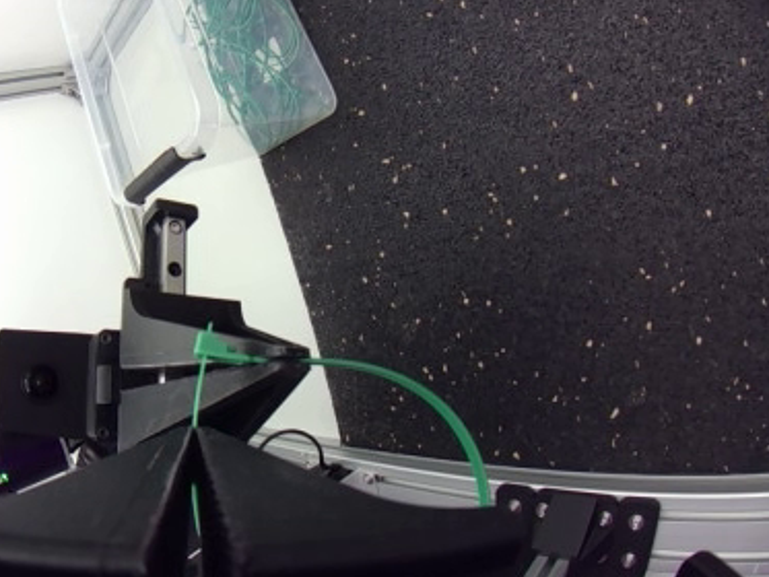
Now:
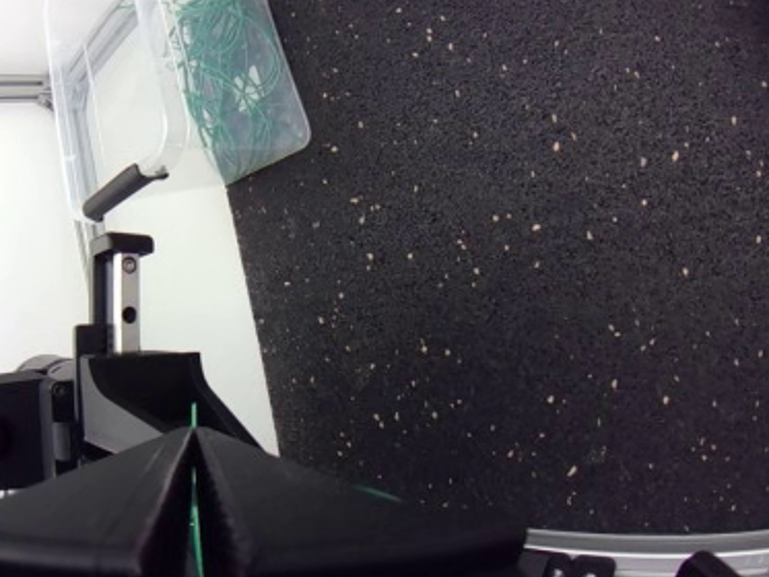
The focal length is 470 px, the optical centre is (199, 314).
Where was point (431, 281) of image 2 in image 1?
[467, 234]
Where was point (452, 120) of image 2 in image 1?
[472, 76]
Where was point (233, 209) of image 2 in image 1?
[270, 178]
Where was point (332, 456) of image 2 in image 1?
[386, 411]
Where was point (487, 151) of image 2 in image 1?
[509, 104]
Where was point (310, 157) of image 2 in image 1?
[338, 122]
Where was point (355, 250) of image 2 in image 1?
[392, 209]
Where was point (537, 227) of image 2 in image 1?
[563, 176]
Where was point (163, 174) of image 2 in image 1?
[200, 154]
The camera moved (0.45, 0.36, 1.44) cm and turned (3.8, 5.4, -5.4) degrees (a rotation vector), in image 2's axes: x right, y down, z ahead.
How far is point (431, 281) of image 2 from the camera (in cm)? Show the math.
Same point in image 1: (467, 234)
Lens distortion: too large to triangulate
Estimated depth ≈ 33.7 cm
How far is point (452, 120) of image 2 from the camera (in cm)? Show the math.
Same point in image 1: (472, 76)
Lens distortion: too large to triangulate
Estimated depth ≈ 29.2 cm
